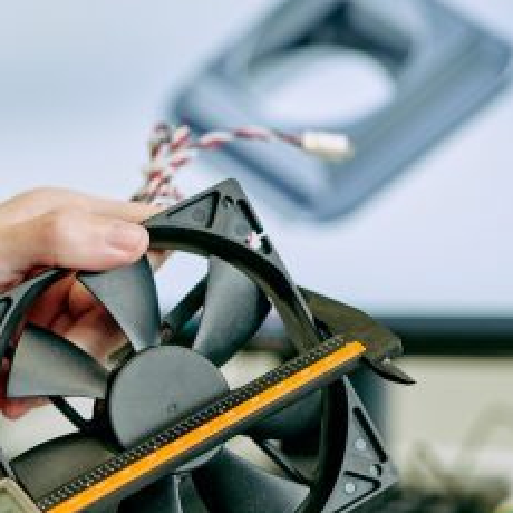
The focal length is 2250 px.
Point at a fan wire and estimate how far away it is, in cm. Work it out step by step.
Position in the image: (190, 146)
Edges: (146, 166), (346, 137)
Size in pixels = sqrt((346 - 146)^2 + (166 - 137)^2) = 202 px
True size: about 8.5 cm
Distance = focal length * true size / size in pixels = 2250 * 8.5 / 202 = 94.7 cm
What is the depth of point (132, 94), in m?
1.288
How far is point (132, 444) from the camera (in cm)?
81.1
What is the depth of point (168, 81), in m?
1.279
